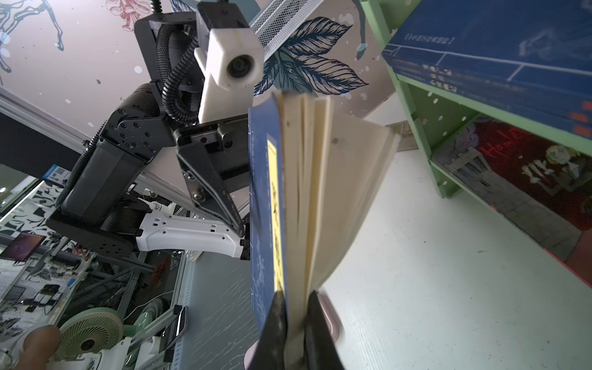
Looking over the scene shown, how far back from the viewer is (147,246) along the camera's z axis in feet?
1.250

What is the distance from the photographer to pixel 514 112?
0.124m

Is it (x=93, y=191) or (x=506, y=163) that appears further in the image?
(x=93, y=191)

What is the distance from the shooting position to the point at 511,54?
12.6 centimetres

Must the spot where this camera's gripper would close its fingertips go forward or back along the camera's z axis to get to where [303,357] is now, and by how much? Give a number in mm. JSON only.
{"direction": "back", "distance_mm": 22}

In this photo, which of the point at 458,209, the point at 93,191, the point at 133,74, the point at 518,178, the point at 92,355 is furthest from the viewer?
the point at 92,355

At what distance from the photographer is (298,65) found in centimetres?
58.2

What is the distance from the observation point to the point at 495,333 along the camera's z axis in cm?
26.8

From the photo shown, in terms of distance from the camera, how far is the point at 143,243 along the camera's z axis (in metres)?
0.373

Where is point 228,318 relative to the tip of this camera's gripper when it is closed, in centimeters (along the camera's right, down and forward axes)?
(-17.8, 29.7, 46.8)

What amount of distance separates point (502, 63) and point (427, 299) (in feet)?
1.059

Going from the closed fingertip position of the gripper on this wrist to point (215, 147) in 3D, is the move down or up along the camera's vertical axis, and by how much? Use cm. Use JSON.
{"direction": "up", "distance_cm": 8.1}

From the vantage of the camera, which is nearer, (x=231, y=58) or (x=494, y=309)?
(x=231, y=58)

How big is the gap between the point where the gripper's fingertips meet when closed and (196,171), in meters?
0.116

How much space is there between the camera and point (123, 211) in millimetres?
370

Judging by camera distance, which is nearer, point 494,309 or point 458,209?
point 494,309

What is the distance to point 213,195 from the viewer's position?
160mm

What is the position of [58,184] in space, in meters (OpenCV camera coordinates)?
(-0.754, 0.008, 0.659)

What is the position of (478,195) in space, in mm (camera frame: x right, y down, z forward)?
(215, 14, 243)

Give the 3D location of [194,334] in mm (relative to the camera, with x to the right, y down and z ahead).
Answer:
(-300, 426, 617)

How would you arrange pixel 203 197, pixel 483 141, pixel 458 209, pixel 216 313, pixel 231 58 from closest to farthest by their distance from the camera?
pixel 231 58, pixel 203 197, pixel 483 141, pixel 458 209, pixel 216 313

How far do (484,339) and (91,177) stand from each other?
1.820ft

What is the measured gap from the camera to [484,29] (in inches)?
5.71

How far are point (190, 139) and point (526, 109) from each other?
0.766ft

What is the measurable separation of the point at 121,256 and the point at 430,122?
53.5 cm

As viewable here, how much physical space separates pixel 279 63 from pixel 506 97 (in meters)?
0.542

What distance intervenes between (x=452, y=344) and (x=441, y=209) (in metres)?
0.193
